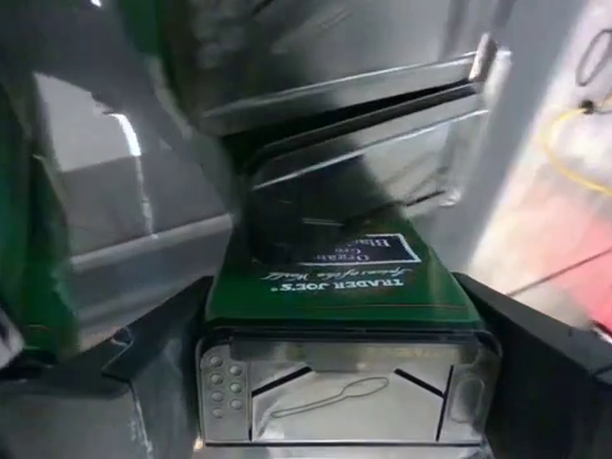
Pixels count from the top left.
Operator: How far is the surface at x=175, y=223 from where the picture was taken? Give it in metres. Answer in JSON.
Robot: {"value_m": 0.166}
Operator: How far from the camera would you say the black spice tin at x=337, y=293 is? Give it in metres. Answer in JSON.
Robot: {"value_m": 0.083}
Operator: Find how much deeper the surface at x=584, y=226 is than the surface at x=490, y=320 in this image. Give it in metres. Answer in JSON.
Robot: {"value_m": 2.661}
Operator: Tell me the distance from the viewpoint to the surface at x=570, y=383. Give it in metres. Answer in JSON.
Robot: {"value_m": 0.063}
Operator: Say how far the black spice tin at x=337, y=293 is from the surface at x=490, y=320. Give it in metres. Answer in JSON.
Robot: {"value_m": 0.031}
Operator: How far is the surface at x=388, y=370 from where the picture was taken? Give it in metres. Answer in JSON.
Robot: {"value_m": 0.076}
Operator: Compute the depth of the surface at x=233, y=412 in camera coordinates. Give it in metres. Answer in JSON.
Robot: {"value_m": 0.078}
